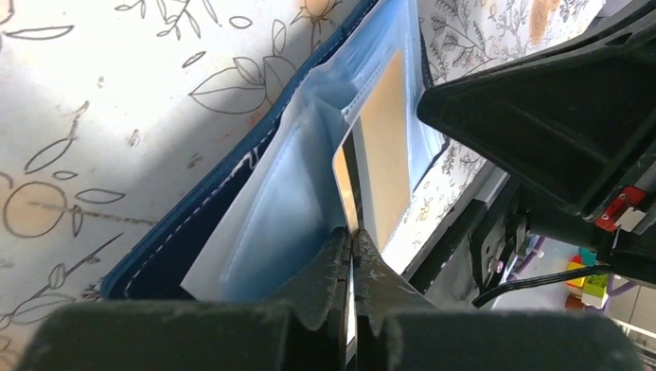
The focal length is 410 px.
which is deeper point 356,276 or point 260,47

Point 260,47

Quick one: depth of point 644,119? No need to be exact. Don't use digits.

Five inches

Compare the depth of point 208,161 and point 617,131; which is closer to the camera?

Point 208,161

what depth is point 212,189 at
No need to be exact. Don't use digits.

Five inches

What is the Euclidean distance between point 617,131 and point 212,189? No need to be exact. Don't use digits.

Six inches

